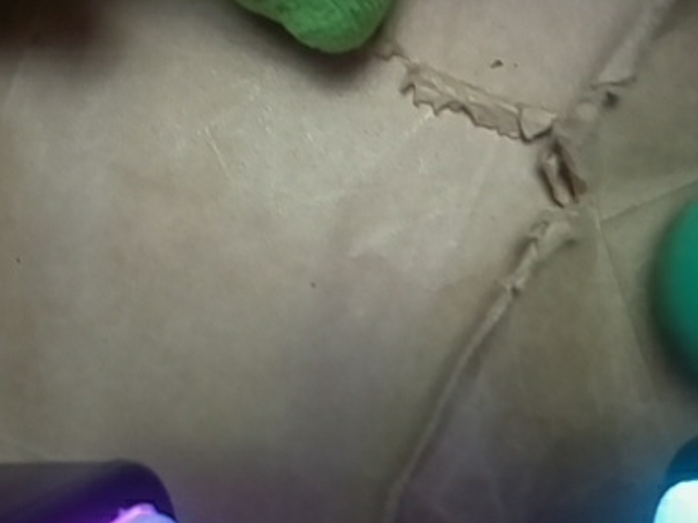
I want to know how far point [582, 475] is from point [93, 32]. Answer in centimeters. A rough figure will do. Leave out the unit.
12

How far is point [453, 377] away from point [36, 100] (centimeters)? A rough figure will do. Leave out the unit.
9

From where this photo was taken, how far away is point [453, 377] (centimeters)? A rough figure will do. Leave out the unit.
11

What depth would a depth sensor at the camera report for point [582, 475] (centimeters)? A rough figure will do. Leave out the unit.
11

